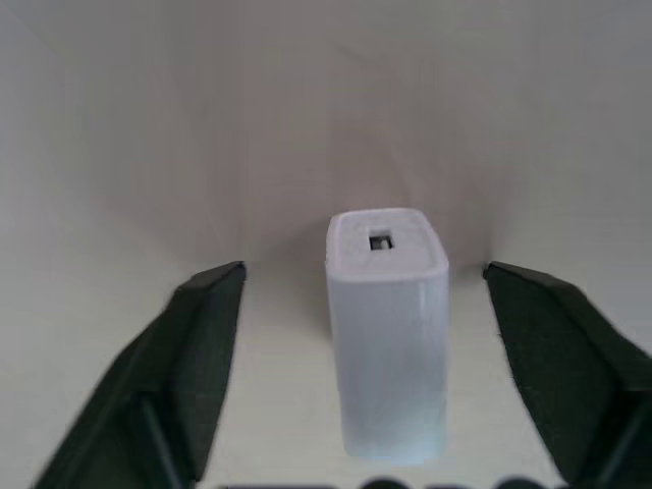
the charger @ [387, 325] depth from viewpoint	8.3 cm.
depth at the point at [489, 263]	10.8 cm.
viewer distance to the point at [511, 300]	9.1 cm.
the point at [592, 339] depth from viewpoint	6.5 cm.
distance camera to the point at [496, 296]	9.7 cm.
